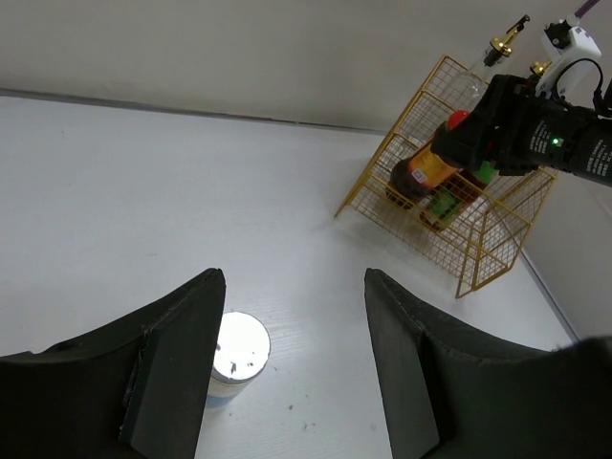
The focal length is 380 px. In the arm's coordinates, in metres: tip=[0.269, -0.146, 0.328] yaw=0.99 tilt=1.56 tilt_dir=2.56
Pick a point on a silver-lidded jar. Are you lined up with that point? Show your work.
Silver-lidded jar: pixel (243, 343)
Where the gripper would land if lowered vertically: (191, 430)
Error right in the picture ≈ 0.016 m
Error up in the picture ≈ 0.038 m
Picture right, in the arm's axes = (cos(yaw), sin(yaw)) = (cos(0.99), sin(0.99)) = (0.549, 0.836)
Picture up, in the arm's axes = (-sin(yaw), cos(yaw)) = (-0.836, 0.549)
Move = error right * picture right + error up * picture up = 0.016 * (0.549, 0.836) + 0.038 * (-0.836, 0.549) = (-0.023, 0.034) m
Goal = tip + move = (0.269, -0.146) + (-0.023, 0.034) = (0.246, -0.112) m
Length of the move = sqrt((-0.023)^2 + 0.034^2) = 0.041 m
Lined up (within 0.02 m)? 0.041 >= 0.02, so no
